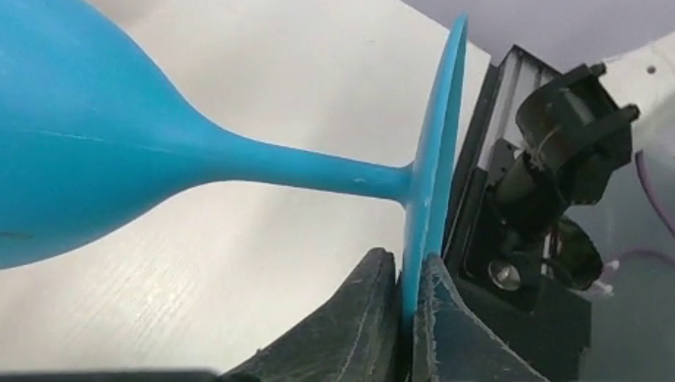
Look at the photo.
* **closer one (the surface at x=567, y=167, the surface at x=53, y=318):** the surface at x=53, y=318
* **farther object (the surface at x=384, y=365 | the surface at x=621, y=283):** the surface at x=621, y=283
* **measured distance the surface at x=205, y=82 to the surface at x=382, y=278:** 43.9 centimeters
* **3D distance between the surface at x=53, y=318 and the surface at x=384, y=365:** 32.3 centimeters
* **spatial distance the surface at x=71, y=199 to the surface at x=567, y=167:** 38.0 centimeters
